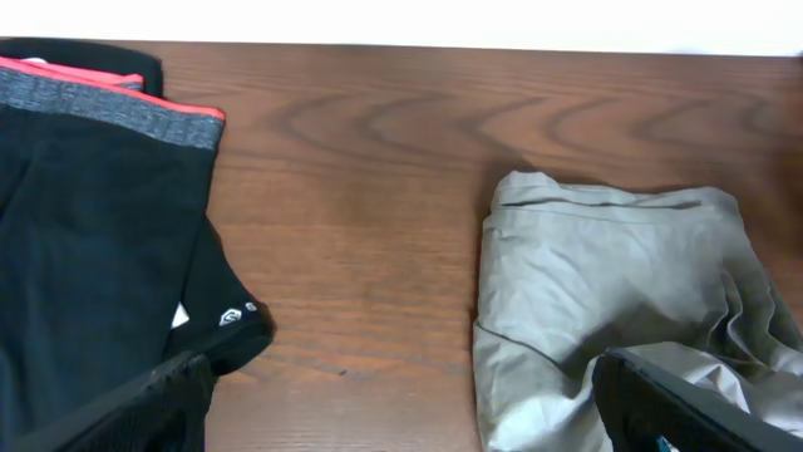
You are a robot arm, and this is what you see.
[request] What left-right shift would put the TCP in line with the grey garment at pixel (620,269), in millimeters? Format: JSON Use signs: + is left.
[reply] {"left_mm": -195}
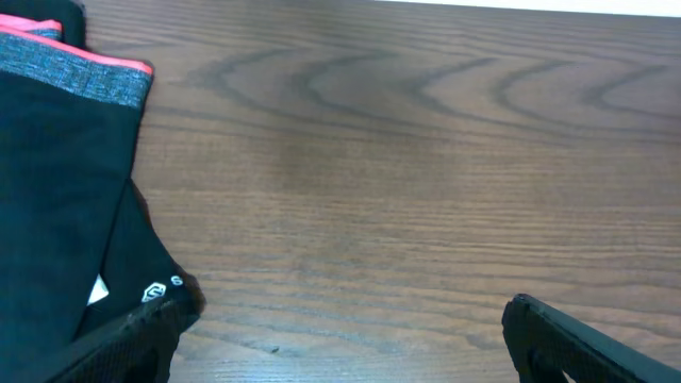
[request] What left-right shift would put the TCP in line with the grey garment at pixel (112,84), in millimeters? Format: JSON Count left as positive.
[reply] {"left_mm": 209}
